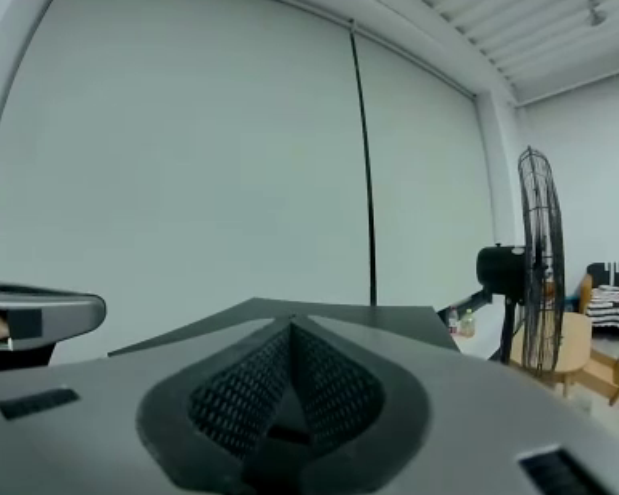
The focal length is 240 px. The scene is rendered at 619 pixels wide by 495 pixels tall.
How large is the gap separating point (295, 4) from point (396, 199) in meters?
1.356

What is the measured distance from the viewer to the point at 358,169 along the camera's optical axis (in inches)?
49.01

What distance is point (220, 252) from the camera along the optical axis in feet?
3.020

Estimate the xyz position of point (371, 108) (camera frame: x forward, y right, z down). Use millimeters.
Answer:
(1296, 390, -830)

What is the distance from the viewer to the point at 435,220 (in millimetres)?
1604

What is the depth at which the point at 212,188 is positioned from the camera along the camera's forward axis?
0.887 m

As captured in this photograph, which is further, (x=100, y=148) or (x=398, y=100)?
(x=398, y=100)

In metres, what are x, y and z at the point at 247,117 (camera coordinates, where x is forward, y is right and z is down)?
(0.936, -0.269, -0.562)

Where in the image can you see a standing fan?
(542,265)

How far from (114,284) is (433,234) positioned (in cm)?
178.8

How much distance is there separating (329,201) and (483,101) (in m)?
2.317

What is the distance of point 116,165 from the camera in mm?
700

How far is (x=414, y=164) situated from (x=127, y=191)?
1606mm

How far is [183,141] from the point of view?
32.07 inches

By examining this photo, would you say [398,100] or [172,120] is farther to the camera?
[398,100]

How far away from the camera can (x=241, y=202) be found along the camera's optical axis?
950 mm

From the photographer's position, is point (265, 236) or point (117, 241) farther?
point (265, 236)

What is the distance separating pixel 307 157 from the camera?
1089 millimetres
